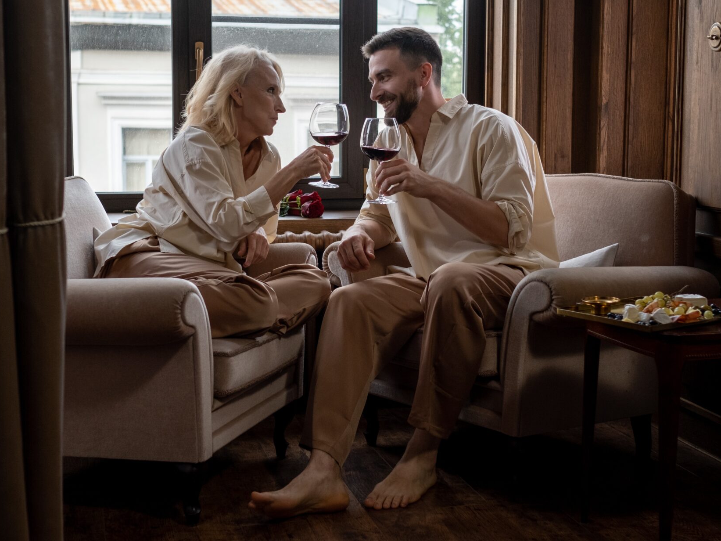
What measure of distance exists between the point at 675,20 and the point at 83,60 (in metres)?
2.18

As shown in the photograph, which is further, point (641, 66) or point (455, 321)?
point (641, 66)

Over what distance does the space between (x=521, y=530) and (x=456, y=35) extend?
225cm

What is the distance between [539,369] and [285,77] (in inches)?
73.9

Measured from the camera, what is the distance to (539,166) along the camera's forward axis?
2.87 metres

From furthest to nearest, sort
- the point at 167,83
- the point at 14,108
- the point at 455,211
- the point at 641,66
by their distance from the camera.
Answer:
the point at 167,83 > the point at 641,66 > the point at 455,211 > the point at 14,108

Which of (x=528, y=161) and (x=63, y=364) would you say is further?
(x=528, y=161)

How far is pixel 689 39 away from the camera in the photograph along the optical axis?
2858 mm

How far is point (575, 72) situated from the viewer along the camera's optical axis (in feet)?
11.2

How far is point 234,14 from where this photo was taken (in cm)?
365

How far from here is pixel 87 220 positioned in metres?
2.75

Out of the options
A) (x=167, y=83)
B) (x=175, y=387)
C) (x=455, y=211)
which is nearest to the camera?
(x=175, y=387)

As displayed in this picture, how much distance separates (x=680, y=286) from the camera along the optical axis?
240 centimetres

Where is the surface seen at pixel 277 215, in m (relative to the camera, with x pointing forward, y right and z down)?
(2.91, -0.26, -0.17)

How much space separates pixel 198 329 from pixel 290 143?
1.72 m

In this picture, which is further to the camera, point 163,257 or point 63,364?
point 163,257

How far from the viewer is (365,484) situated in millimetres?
2511

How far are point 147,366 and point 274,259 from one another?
78 centimetres

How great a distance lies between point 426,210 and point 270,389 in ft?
2.31

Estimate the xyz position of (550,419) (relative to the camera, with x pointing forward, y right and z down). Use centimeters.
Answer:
(239, 49, 38)

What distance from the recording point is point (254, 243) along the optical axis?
2670 mm

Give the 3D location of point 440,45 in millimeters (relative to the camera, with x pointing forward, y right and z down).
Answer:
(3804, 330, -928)

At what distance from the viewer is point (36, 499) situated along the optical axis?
54.0 inches
